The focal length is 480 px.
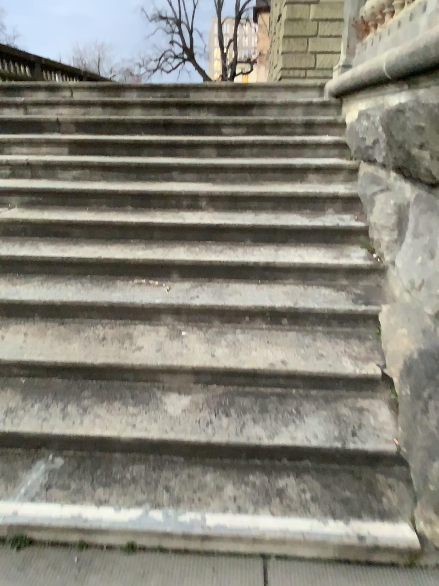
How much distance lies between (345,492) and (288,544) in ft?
1.12

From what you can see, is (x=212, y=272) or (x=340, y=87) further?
(x=340, y=87)

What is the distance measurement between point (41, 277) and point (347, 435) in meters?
1.87

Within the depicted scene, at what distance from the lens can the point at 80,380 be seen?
2.25 metres

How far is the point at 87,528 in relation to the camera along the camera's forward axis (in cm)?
170

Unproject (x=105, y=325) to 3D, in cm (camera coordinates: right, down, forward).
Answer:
(-59, 20, 251)

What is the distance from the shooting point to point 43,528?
172 centimetres

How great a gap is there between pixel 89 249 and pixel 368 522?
6.85 ft

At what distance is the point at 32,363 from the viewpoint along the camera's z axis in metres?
2.23

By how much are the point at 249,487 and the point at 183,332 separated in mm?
855

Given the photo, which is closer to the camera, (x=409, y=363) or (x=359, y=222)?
(x=409, y=363)

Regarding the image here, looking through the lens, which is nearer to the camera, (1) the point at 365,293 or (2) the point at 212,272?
(1) the point at 365,293

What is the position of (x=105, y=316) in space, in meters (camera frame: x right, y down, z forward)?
(-0.60, 0.16, 2.57)

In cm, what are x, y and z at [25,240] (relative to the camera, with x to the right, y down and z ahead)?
(-121, -29, 302)

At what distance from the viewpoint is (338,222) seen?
3002 millimetres

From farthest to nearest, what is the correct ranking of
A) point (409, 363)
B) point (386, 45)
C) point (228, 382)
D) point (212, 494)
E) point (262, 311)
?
1. point (386, 45)
2. point (262, 311)
3. point (228, 382)
4. point (409, 363)
5. point (212, 494)

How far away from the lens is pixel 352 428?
2.01 metres

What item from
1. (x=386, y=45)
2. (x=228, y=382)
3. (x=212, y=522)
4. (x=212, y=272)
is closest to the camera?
(x=212, y=522)

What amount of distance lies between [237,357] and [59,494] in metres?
0.94

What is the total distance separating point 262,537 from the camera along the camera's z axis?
1624 mm

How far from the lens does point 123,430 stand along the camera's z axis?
197cm

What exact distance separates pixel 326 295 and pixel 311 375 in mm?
538

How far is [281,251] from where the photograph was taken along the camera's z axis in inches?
114
